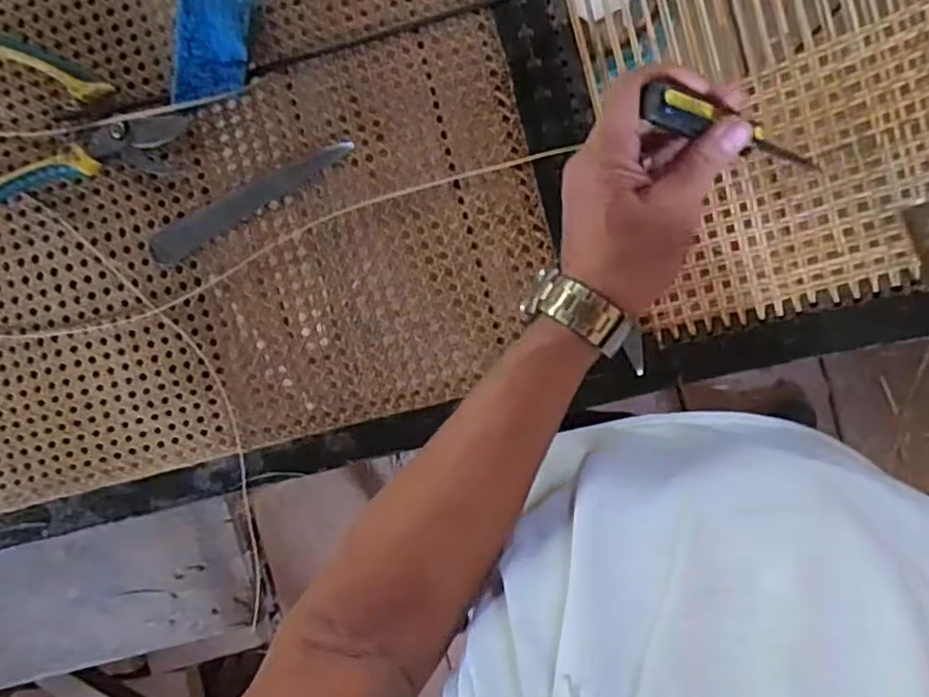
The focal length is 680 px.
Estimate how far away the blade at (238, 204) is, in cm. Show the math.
Edges: (151, 258), (349, 141)
Actual span ≈ 18.9 cm
Apparent span = √((349 − 151)² + (258 − 141)²) = 230 px
Distance from the camera = focal length × actual span / apparent span = 680 × 18.9 / 230 = 55.9 cm
